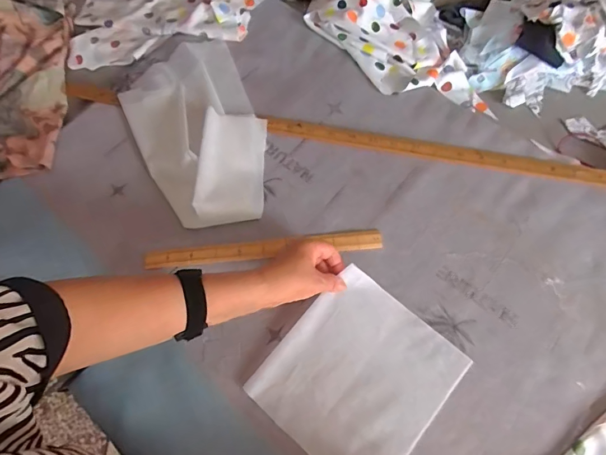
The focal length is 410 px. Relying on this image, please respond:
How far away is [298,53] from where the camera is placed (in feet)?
2.421

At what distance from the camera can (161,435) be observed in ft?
1.631

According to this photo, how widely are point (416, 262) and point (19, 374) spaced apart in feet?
1.482

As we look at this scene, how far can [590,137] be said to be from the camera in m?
0.650

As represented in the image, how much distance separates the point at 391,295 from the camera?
538 millimetres

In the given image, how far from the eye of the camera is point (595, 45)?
2.172ft

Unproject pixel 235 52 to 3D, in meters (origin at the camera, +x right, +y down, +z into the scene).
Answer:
(-0.124, -0.321, 0.751)

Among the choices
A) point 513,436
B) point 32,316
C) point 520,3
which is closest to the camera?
point 32,316

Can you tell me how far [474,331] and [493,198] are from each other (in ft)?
0.653

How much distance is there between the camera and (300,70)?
0.727 meters

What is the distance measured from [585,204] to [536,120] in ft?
0.556

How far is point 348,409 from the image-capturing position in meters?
0.489

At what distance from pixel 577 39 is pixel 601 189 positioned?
259 mm

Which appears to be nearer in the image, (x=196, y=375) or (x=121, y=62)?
(x=196, y=375)

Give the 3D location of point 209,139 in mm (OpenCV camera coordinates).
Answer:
(-140, -132, 616)

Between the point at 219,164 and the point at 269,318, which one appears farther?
the point at 219,164

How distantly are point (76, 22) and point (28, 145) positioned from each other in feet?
1.021

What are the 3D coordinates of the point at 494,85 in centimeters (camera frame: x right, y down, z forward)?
(32.8, -24.4, 70.4)

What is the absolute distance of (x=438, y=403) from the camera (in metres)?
0.484

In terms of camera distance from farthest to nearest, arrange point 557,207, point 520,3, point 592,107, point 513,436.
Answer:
point 520,3, point 592,107, point 557,207, point 513,436

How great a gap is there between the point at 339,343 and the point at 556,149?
45.6 centimetres

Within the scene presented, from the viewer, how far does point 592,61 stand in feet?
2.225

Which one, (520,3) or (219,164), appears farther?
(520,3)
